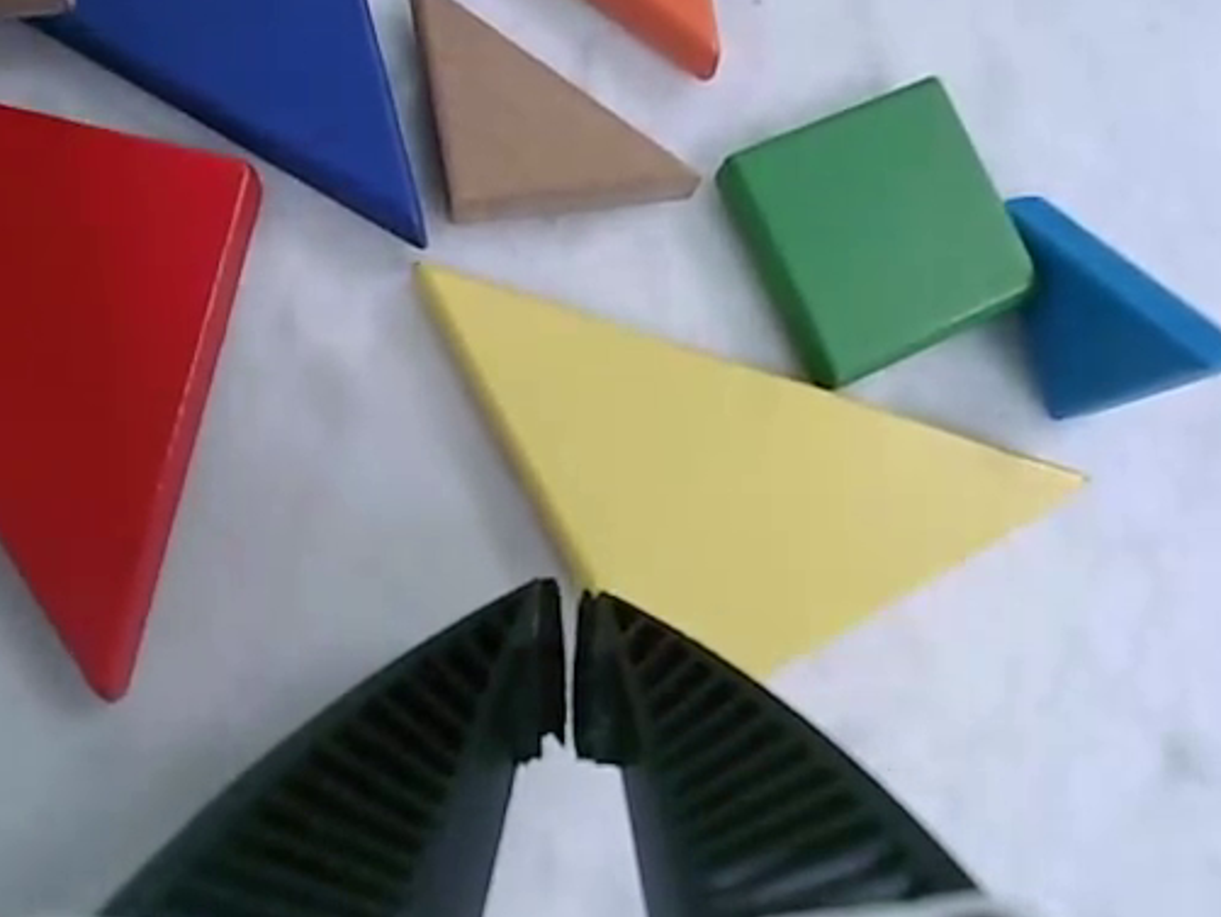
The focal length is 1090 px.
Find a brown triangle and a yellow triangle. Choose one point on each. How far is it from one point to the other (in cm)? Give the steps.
Brown triangle: at (531, 149), depth ≈ 14.9 cm
Yellow triangle: at (752, 507), depth ≈ 15.2 cm
Difference in the image plane ≈ 5.8 cm
Depth difference = 15.2 - 14.9 = 0.3 cm
Total distance = √(difference in the image plane² + depth difference²) = √(5.8² + 0.3²) = 5.8 cm
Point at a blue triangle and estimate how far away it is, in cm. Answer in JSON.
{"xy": [239, 23], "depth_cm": 14.4}
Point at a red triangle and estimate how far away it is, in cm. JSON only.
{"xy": [40, 266], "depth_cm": 13.6}
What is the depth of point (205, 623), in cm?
13.8
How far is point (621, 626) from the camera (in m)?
0.122
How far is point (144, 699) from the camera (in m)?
0.136
